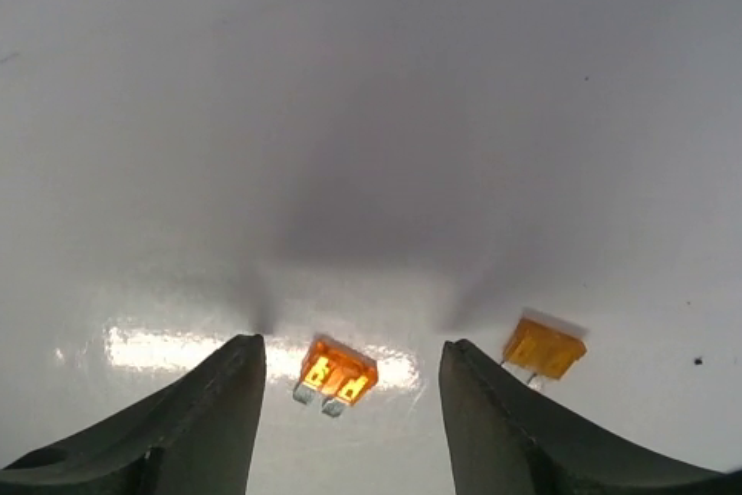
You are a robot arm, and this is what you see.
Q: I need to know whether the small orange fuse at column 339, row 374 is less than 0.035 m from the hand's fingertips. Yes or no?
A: yes
